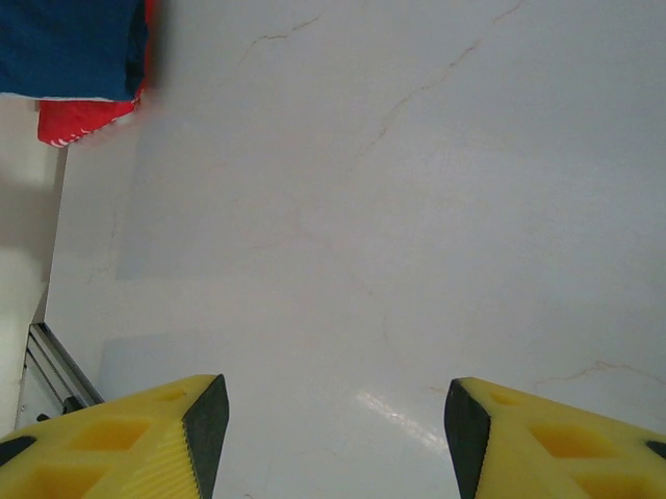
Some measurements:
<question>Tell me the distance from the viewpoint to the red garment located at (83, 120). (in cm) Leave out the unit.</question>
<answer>50.0</answer>
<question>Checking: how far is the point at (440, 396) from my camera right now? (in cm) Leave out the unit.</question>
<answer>21.5</answer>
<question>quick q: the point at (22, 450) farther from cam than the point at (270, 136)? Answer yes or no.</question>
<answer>no</answer>
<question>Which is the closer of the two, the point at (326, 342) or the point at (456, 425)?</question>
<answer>point at (456, 425)</answer>
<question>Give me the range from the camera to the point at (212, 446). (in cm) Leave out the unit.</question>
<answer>8.6</answer>
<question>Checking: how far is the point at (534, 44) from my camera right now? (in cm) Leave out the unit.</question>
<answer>19.3</answer>
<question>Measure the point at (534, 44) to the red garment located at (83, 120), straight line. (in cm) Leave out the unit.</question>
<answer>51.0</answer>
